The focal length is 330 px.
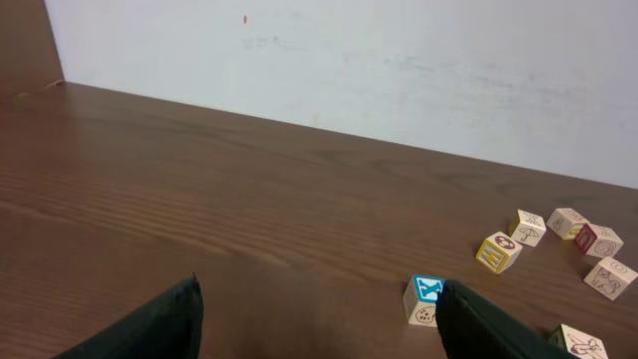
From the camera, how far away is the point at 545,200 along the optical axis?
0.510m

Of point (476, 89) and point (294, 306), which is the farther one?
point (476, 89)

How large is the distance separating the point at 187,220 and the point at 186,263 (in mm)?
63

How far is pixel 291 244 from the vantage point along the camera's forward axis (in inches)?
13.73

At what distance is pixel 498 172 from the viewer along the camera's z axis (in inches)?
22.34

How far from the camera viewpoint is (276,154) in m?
0.509

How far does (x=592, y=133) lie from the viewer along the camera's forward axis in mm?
550

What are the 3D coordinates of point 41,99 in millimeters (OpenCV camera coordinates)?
(-475, -137, 558)

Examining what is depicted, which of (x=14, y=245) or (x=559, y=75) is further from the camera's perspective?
(x=559, y=75)

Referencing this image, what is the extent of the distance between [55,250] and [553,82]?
2.276 ft

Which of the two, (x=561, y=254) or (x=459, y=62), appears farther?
(x=459, y=62)

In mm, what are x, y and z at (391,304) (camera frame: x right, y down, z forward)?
(67, 115, 301)

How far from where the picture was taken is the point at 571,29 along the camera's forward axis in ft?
1.580

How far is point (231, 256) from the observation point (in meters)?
0.322

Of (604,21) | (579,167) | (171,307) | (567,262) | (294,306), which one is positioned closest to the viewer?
(171,307)

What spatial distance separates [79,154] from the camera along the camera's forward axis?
43.4 cm

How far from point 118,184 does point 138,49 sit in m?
0.318

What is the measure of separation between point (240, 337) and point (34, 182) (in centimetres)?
31.5

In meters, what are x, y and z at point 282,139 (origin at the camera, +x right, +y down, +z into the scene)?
(-0.061, -0.067, 0.556)

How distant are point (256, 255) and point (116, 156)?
263 millimetres

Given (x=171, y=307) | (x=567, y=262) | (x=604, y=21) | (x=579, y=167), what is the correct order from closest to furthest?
1. (x=171, y=307)
2. (x=567, y=262)
3. (x=604, y=21)
4. (x=579, y=167)

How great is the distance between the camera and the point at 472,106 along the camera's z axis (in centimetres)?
55.5

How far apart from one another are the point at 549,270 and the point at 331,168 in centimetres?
30.2
